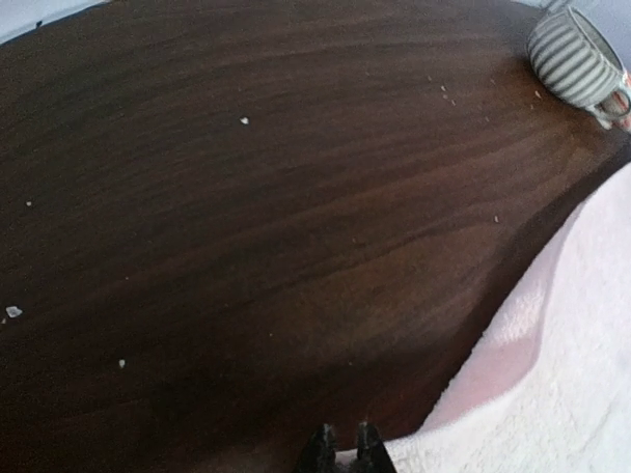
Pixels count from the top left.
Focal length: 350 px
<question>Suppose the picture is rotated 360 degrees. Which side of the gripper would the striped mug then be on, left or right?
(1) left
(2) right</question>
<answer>(2) right</answer>
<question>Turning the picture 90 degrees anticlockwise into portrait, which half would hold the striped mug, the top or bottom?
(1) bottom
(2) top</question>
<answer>(2) top</answer>
